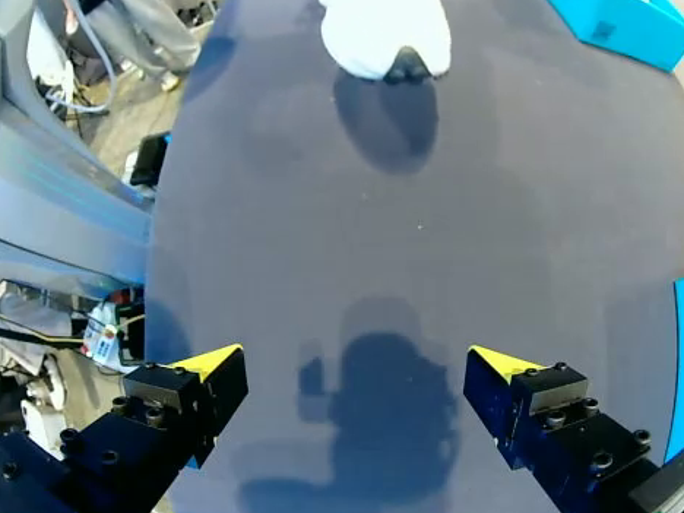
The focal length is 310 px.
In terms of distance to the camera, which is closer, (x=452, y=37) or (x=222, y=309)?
(x=222, y=309)

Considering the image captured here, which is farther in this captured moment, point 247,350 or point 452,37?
point 452,37

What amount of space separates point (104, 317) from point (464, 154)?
1.05 metres

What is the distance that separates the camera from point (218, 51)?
1.247ft

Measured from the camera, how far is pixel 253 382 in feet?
0.88

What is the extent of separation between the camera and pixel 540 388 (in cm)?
6.3

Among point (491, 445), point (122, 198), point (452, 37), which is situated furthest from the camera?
point (122, 198)

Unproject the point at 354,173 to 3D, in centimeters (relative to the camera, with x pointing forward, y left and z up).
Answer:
(29.8, -1.2, 8.3)

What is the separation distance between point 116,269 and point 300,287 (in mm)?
577

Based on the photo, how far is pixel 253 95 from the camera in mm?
342

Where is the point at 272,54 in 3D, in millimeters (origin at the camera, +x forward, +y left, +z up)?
(357, 102, 281)

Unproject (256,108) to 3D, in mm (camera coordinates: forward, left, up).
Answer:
(336, 107, 179)

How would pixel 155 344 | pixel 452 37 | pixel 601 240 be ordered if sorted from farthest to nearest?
pixel 452 37, pixel 155 344, pixel 601 240

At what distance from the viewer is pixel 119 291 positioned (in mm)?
788

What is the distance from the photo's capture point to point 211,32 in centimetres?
40.1

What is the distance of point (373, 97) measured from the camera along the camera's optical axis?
31.6 centimetres

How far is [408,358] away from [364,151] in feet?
0.68

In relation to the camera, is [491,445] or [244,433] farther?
[244,433]

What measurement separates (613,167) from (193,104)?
56.3cm

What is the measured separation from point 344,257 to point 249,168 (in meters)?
0.15

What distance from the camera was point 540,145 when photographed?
0.907ft

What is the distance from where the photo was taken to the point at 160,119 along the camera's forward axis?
139.6 centimetres

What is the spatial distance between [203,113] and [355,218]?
25.9 centimetres
